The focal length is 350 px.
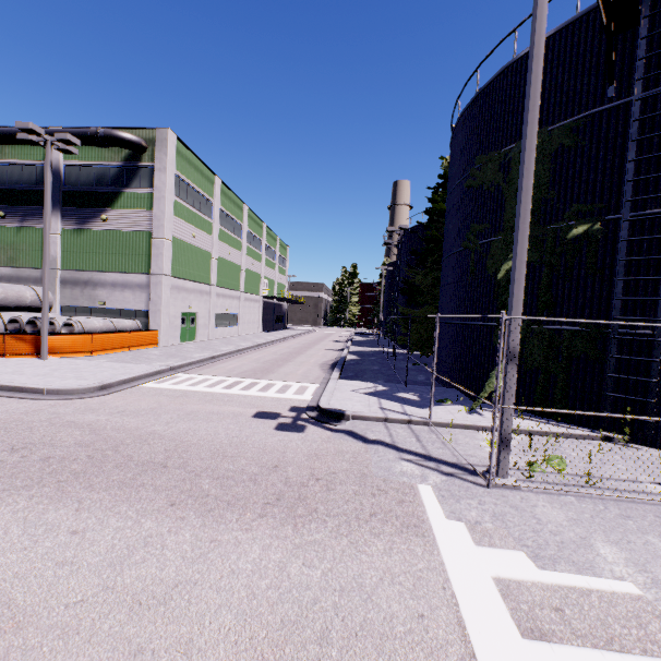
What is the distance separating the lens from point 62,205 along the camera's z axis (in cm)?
2491

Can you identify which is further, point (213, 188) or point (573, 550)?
point (213, 188)

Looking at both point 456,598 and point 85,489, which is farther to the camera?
point 85,489

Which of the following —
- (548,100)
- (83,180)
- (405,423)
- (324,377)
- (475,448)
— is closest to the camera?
(475,448)

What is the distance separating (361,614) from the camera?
3568 mm

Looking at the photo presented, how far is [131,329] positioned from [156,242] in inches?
247

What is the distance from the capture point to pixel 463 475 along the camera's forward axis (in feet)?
22.2

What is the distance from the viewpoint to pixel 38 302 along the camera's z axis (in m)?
23.1

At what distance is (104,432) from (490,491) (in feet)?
27.4

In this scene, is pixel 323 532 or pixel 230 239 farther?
pixel 230 239

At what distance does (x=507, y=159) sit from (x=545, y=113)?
5.25 feet

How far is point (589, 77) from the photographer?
1020cm

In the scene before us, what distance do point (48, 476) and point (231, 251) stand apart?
110 feet

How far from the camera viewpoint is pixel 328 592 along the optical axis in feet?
12.5

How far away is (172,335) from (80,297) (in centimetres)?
689

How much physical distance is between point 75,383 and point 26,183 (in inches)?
902

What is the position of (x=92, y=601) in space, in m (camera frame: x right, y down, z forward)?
(-2.42, 2.75, 3.50)

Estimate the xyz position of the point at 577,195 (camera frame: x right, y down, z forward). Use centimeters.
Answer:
(725, -395, 1036)

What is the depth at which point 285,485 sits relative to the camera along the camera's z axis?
612cm

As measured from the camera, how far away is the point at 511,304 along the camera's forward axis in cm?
642

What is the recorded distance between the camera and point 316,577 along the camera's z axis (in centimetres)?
403

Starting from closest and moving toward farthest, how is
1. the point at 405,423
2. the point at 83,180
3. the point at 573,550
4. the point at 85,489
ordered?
1. the point at 573,550
2. the point at 85,489
3. the point at 405,423
4. the point at 83,180

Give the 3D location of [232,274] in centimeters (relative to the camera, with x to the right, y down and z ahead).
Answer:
(-1062, -608, 3776)
